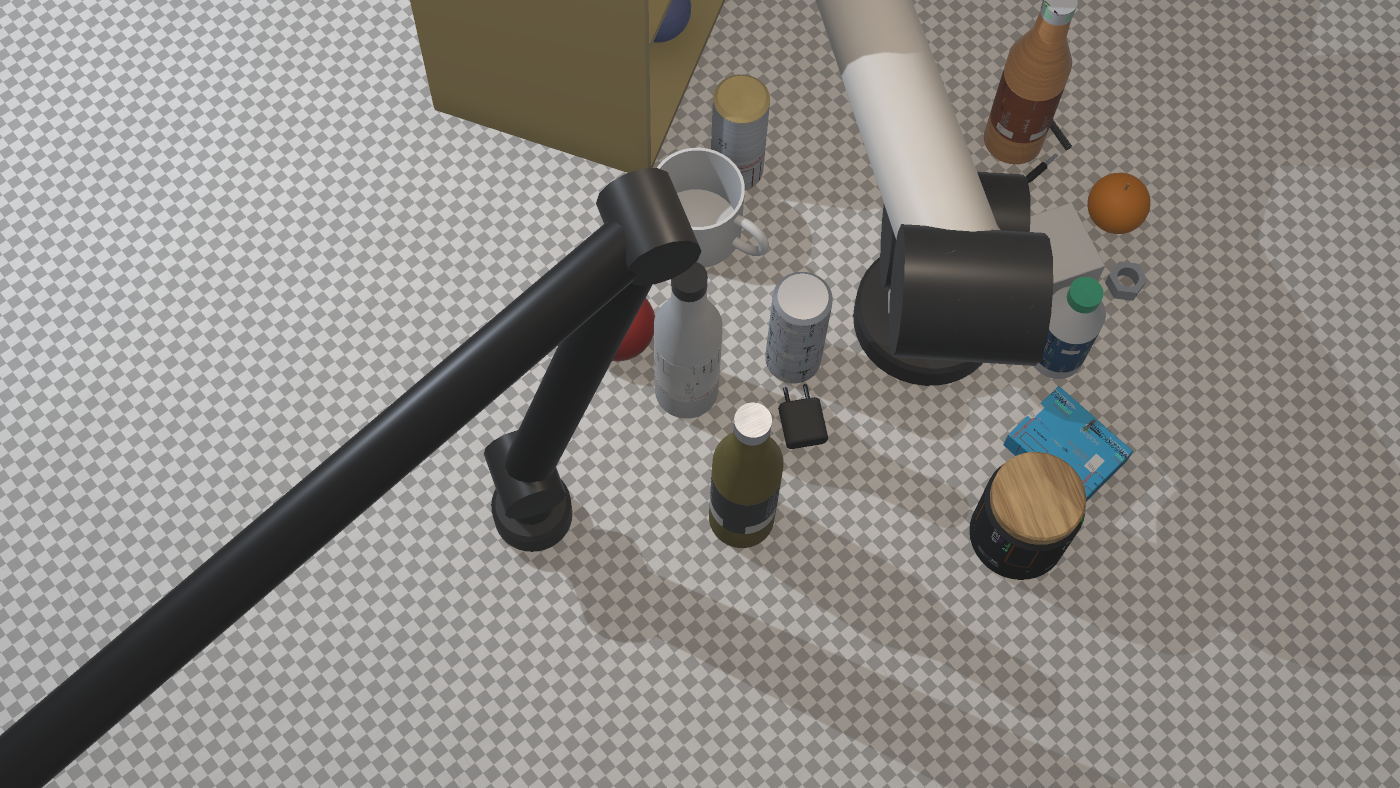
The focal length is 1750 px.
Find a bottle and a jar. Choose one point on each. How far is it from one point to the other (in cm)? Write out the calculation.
Bottle: at (687, 347), depth ≈ 149.7 cm
Jar: at (1028, 515), depth ≈ 148.5 cm
Offset in the image plane ≈ 32.4 cm
Depth offset = 149.7 - 148.5 = 1.2 cm
Distance = √(offset in the image plane² + depth offset²) = √(32.4² + 1.2²) = 32.4 cm
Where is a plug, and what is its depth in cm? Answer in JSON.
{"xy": [802, 421], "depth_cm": 161.3}
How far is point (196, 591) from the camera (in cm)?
109.9
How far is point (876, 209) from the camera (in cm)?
172.5
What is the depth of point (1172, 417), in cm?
164.1
